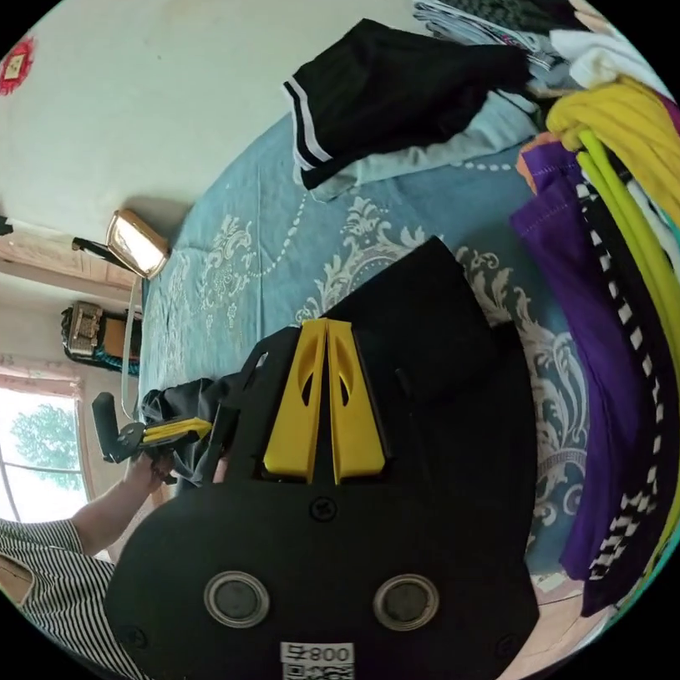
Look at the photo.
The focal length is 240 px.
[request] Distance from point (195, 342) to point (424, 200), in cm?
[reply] 70.5 cm
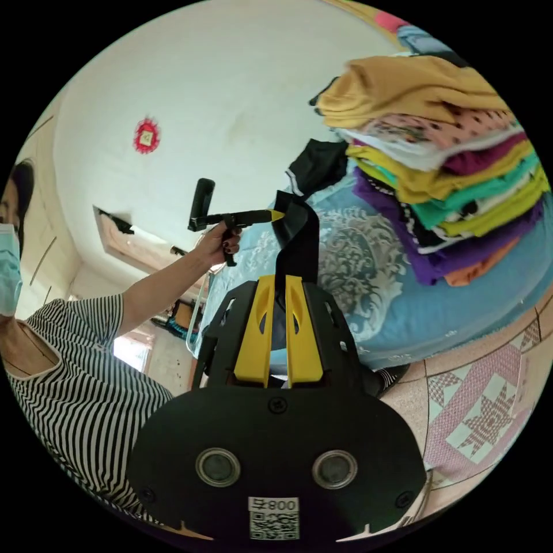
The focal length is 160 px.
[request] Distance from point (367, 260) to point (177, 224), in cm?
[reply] 180.4 cm
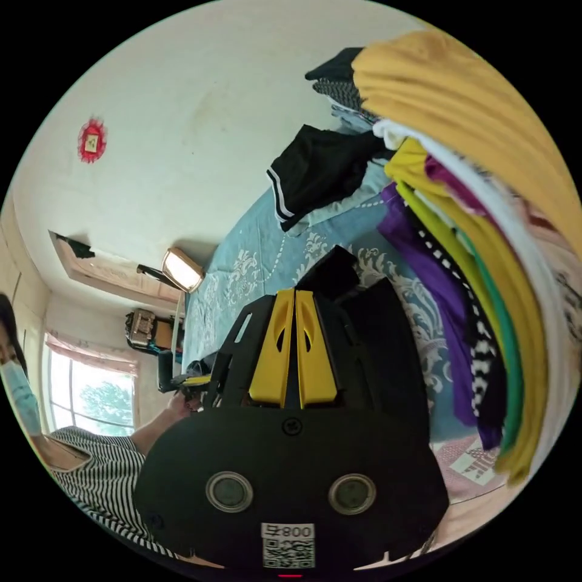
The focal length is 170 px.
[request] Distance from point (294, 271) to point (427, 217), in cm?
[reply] 39.6 cm
